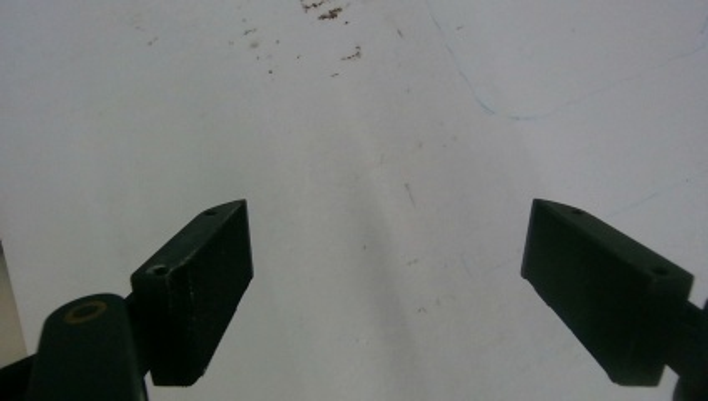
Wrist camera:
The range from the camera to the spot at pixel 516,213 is 214mm.
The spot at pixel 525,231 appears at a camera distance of 213mm.
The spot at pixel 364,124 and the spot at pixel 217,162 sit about 93mm from each other.
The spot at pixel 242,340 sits 205mm from the camera.
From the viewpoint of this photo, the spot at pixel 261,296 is 209mm away.
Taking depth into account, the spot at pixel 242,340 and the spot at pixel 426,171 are 145mm apart.
